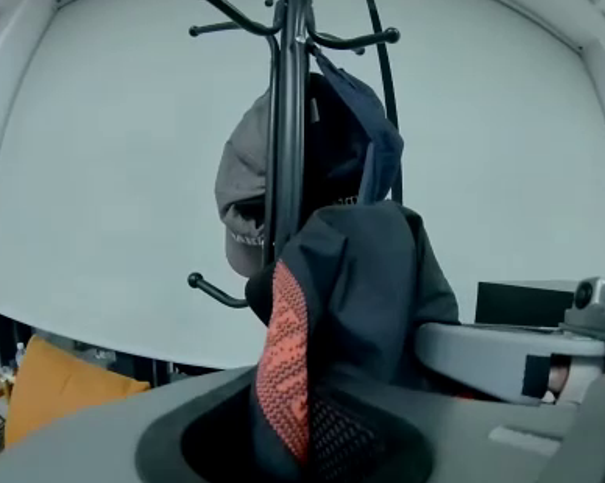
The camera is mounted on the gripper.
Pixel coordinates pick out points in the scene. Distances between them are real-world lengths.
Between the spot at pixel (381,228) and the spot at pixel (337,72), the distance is 8.6 inches.
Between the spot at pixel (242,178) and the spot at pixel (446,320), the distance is 10.0 inches.
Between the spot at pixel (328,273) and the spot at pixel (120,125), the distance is 34.8 inches.
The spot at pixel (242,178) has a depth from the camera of 11.0 inches.
